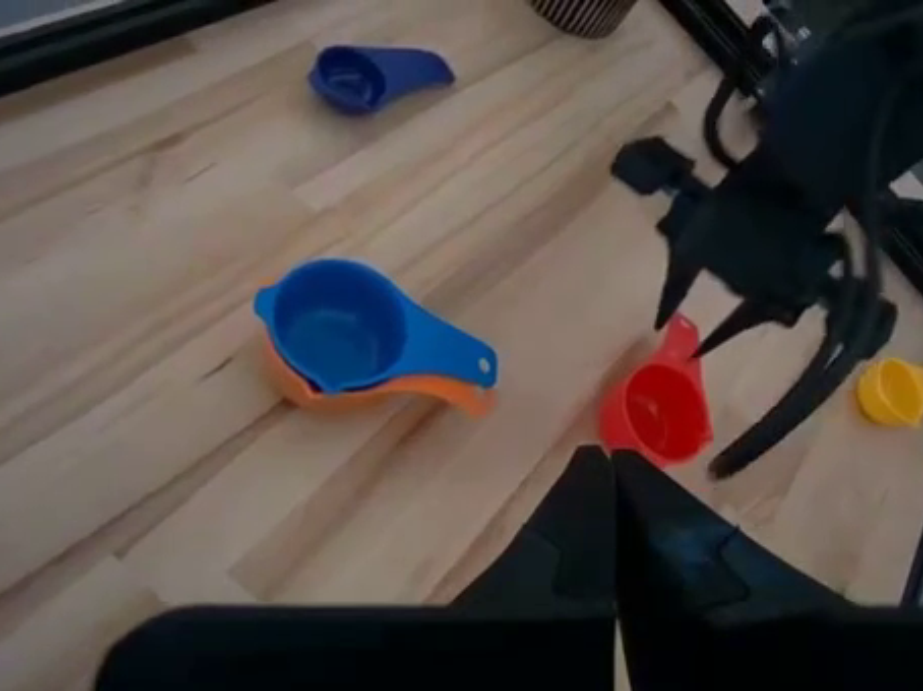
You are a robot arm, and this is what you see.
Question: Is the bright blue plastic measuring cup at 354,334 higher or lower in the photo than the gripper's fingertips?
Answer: Higher

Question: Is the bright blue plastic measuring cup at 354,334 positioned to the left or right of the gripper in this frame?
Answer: Left

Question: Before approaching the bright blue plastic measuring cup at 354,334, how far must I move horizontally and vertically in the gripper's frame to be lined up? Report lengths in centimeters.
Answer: 13.3cm to the left and 5.9cm down

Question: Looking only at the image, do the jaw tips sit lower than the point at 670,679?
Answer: No

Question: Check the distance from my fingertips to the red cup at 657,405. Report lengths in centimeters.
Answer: 40.1cm

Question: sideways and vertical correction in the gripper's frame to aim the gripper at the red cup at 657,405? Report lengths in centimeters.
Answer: 6.7cm to the right and 14.1cm down

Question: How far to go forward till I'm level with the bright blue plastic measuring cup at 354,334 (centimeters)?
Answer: 28.5cm

